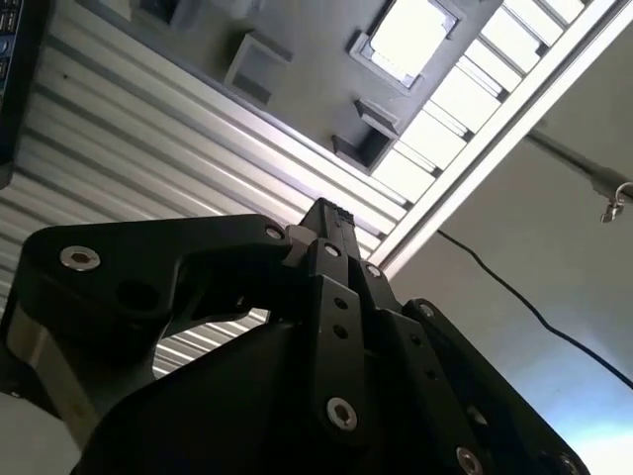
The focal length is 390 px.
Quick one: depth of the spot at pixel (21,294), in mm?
67 mm

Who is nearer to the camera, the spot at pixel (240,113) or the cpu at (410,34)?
the cpu at (410,34)

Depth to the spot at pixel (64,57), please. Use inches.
11.6 in

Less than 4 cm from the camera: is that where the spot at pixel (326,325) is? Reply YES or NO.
NO

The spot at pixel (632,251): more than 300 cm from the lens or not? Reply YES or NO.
NO

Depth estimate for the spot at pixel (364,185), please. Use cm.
35.5 cm

